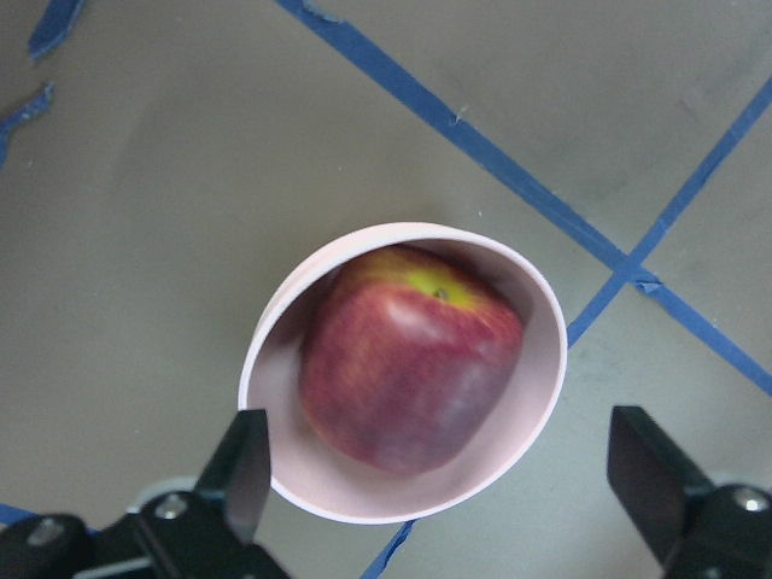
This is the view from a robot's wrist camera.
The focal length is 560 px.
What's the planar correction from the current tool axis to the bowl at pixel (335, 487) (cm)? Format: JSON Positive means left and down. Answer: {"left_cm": 3.5, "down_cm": 4.8}
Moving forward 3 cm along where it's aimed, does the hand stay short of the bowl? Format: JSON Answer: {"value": true}
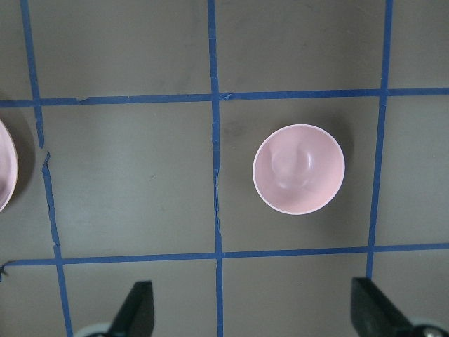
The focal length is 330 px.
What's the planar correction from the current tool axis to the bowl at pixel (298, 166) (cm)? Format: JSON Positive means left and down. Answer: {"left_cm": -8.9, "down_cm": -3.0}
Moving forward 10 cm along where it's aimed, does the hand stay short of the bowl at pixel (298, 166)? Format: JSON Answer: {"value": true}
